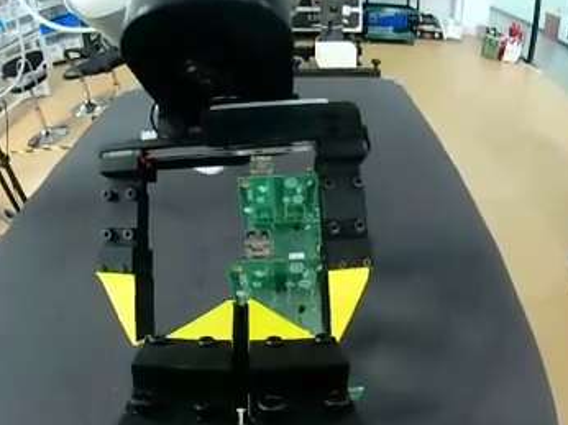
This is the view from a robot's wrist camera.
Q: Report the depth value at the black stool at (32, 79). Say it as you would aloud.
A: eighty-three inches
